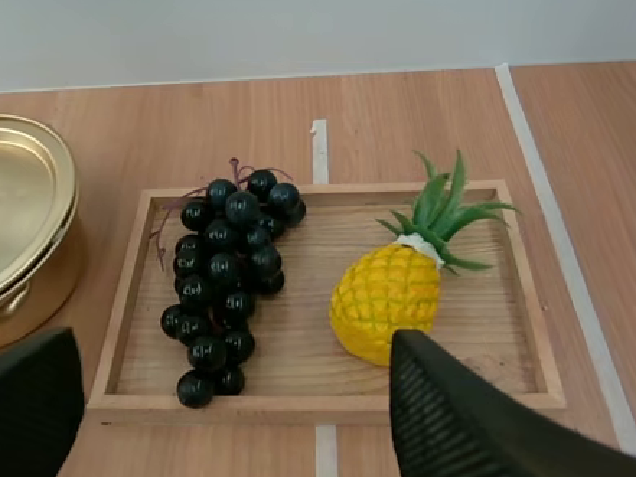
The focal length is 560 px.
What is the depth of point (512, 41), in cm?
47.7
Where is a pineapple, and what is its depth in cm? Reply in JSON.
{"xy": [385, 296], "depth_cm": 29.3}
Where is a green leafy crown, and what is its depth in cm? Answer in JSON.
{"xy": [440, 214], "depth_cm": 33.2}
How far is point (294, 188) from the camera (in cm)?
36.5
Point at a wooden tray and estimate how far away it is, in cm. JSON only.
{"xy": [305, 379], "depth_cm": 32.8}
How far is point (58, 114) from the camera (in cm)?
50.4
